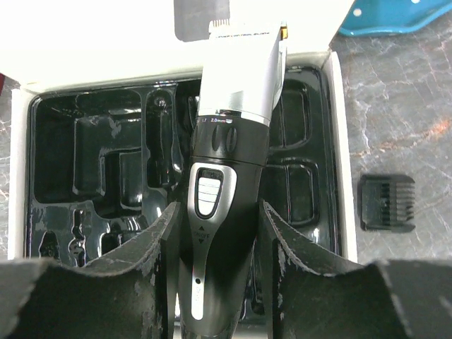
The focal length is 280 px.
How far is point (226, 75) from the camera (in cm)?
14.0
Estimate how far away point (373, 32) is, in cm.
23.9
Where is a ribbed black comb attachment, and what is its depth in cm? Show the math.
Pixel: (385, 195)
Edges: (358, 203), (414, 203)
Apparent span = 414 − 358 = 56 px
True span ≈ 4.6 cm
Distance = focal length × true span / apparent span = 280 × 4.6 / 56 = 23.0 cm
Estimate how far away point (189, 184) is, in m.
0.14
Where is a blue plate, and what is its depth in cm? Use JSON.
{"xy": [371, 18], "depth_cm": 24.4}
